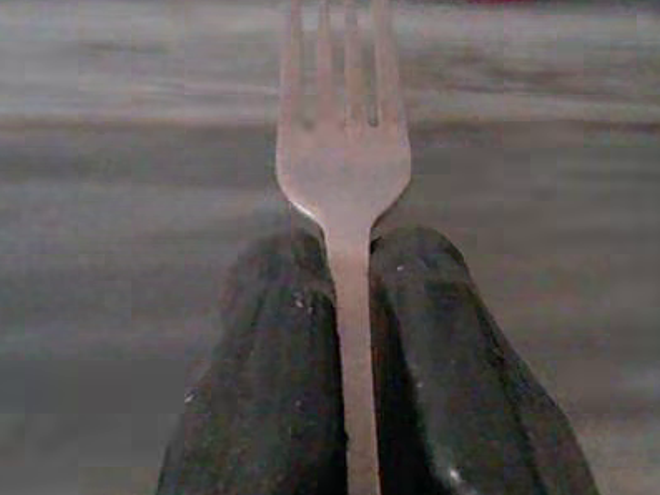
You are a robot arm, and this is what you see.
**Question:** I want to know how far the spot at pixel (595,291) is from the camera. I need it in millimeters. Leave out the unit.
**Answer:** 212

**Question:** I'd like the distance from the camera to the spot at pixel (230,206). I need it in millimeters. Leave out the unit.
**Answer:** 228

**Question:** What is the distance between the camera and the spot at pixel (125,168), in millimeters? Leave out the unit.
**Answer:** 239

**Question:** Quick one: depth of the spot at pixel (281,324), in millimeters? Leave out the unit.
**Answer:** 70

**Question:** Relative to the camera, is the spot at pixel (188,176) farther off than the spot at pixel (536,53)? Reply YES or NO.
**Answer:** NO.

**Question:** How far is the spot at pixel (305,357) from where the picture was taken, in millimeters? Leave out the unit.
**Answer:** 67

